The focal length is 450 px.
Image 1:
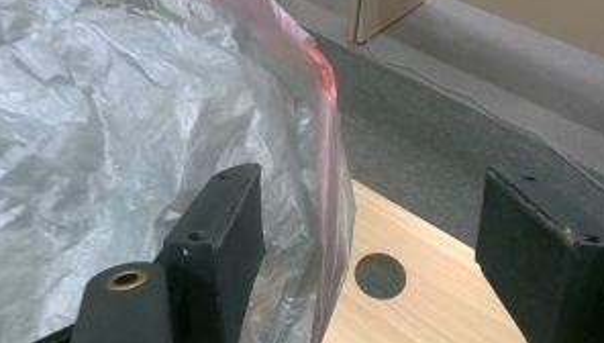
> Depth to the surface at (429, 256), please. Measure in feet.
1.4 feet
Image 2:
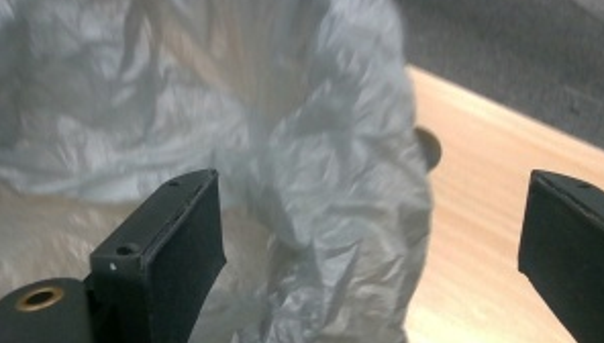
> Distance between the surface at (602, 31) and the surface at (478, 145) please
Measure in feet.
4.0 feet
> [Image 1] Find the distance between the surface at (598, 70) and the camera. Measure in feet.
5.8 feet
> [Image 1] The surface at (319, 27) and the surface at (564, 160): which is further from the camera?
The surface at (319, 27)
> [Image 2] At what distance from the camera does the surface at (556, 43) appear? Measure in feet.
4.1 feet
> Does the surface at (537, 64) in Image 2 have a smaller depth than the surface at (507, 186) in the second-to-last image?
No
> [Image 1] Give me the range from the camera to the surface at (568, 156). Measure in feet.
4.7 feet
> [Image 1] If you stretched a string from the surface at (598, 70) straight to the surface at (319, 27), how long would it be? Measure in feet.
3.9 feet
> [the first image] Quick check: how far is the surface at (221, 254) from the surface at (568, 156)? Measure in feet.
5.4 feet
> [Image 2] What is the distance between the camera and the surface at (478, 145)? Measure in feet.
1.2 feet
